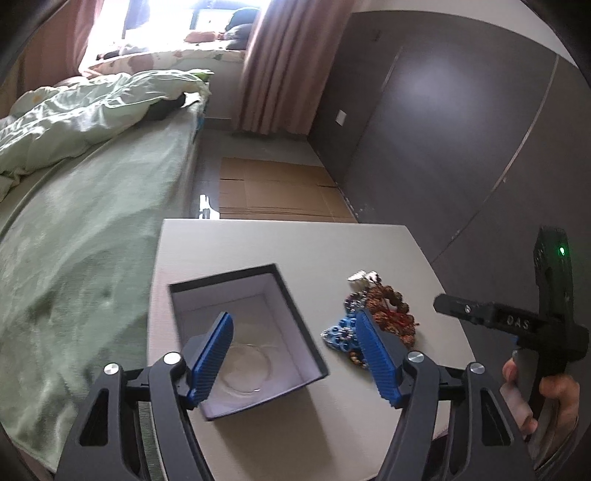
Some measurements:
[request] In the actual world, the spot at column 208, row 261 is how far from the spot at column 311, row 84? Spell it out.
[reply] One thousand five hundred sixty-eight millimetres
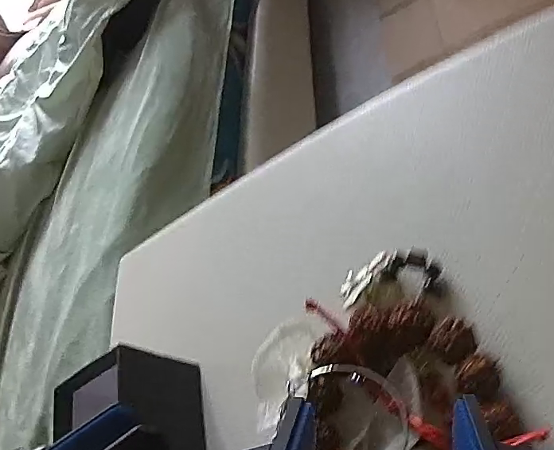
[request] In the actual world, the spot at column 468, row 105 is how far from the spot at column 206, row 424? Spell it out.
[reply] Two hundred thirty-three millimetres
